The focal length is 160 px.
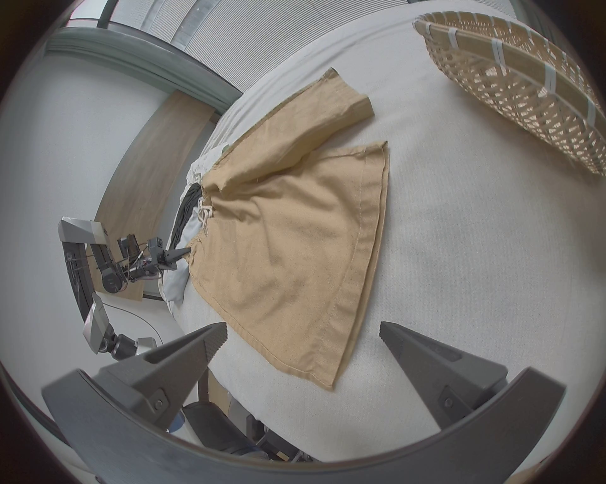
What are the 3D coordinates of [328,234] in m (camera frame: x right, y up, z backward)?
(0.025, 0.008, -0.157)

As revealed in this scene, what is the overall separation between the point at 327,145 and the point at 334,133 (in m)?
0.018

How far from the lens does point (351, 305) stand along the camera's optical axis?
0.121 m

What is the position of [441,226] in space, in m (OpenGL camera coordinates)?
(0.097, 0.012, -0.093)

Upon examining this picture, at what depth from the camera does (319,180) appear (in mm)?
183

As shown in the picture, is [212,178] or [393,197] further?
[212,178]

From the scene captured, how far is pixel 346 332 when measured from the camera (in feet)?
0.383

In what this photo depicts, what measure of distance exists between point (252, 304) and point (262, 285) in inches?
1.22

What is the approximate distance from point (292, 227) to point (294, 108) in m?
0.278

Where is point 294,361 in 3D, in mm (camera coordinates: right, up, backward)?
(-7, -116, -139)

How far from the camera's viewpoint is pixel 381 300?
0.356 ft

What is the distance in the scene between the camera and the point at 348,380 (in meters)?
0.103

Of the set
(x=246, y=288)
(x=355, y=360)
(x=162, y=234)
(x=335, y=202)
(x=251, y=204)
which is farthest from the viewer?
(x=162, y=234)

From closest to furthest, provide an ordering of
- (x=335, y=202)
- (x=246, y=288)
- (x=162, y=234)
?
1. (x=335, y=202)
2. (x=246, y=288)
3. (x=162, y=234)

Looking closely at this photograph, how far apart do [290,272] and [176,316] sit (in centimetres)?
55.0

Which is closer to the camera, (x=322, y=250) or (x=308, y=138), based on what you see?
(x=322, y=250)

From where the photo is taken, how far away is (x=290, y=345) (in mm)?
147

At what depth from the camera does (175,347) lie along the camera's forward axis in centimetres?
5.1

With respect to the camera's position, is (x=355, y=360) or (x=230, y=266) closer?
(x=355, y=360)

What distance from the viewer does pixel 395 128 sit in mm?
131

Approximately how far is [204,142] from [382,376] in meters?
1.536

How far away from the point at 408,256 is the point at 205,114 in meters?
1.588

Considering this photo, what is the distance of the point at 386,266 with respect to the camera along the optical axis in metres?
0.113
